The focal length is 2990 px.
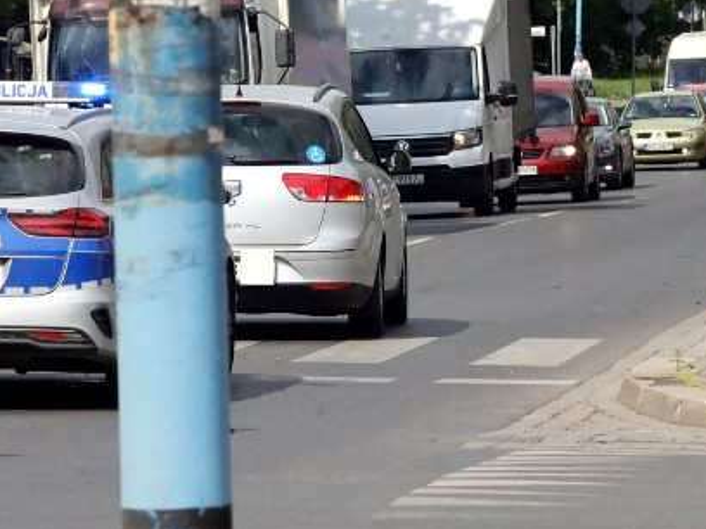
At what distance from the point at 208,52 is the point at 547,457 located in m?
8.02

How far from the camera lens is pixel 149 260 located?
506cm

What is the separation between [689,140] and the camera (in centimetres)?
5709

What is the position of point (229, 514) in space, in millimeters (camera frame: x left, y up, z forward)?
(213, -430, 5141)

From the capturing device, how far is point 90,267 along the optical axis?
15.3m

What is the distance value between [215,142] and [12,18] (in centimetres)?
6906

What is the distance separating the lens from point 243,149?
20190 millimetres

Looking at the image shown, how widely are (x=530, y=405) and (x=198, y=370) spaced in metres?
10.7

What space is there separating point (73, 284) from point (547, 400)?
266 centimetres

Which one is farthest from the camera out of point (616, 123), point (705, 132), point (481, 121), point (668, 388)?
point (705, 132)

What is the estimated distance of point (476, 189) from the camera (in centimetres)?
3791

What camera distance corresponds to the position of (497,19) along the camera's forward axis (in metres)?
39.3

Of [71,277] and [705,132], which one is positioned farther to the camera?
[705,132]

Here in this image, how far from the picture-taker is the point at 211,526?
507 cm

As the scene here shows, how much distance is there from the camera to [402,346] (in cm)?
1972

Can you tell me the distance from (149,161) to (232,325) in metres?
12.7

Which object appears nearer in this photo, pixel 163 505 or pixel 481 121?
pixel 163 505

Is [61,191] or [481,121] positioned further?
[481,121]

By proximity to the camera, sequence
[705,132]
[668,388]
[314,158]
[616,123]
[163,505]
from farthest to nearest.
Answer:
[705,132] > [616,123] > [314,158] > [668,388] > [163,505]

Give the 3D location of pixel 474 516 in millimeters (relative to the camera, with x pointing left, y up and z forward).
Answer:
(-446, -920, 10914)

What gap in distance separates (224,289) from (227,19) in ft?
80.2

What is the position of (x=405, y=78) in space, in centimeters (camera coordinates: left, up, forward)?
(-69, 242, 3875)

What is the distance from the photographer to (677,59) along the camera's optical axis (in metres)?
69.9
